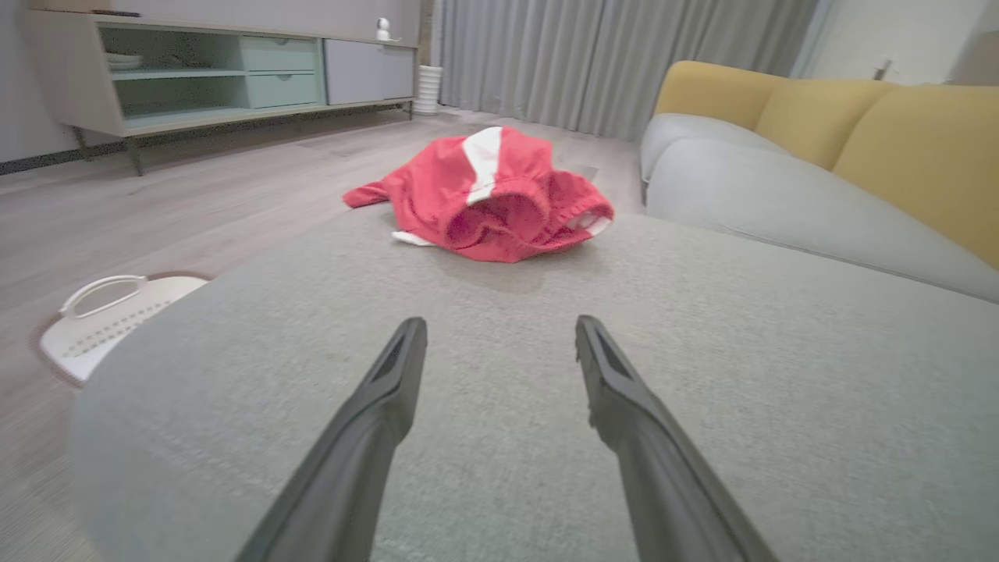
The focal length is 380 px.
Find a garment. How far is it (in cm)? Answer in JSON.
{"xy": [492, 196], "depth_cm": 28.3}
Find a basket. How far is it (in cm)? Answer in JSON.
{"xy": [102, 312], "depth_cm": 56.3}
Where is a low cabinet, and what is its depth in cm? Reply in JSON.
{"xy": [196, 71], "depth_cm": 144.5}
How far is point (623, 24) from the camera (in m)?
3.150
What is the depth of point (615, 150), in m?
3.005
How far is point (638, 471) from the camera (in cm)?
6.9
